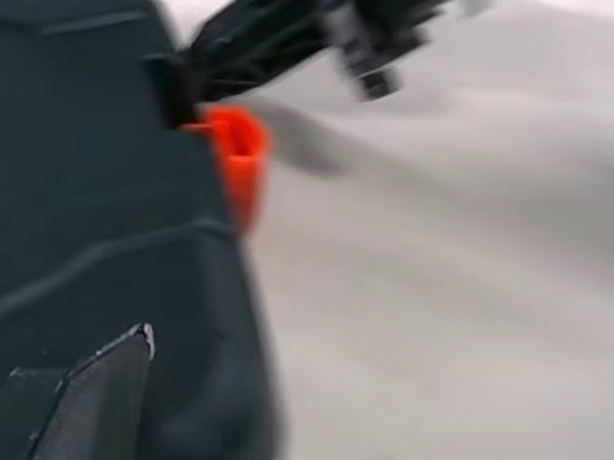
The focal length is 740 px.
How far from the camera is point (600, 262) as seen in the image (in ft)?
0.796

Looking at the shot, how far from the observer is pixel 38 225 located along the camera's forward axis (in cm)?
18.0

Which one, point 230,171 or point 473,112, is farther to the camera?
point 473,112

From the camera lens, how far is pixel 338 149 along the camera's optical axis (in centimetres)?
27.5

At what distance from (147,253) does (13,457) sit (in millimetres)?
110

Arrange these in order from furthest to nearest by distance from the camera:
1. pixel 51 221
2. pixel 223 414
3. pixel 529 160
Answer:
pixel 529 160
pixel 51 221
pixel 223 414

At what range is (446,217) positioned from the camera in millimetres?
251

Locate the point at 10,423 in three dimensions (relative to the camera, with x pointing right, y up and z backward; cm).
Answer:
(-2.9, -1.9, -7.0)

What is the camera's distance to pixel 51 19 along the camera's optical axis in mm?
243

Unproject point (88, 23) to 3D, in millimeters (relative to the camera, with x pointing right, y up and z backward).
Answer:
(-69, 65, -242)

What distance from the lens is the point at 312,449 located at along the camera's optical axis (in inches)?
7.55

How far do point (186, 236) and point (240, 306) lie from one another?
24mm

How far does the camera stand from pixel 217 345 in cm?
15.5

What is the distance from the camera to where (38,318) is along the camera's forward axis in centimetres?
16.1

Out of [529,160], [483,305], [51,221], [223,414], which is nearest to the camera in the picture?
[223,414]

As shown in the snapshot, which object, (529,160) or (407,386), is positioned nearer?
(407,386)

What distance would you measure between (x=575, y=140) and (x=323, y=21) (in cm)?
10.9

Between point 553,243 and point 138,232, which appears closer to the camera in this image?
point 138,232

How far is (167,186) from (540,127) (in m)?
0.164

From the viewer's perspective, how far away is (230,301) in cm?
16.6

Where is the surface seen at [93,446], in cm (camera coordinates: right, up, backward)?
(-2.4, -2.4, -8.0)

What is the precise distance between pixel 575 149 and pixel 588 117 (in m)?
0.023

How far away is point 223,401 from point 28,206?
0.074 metres
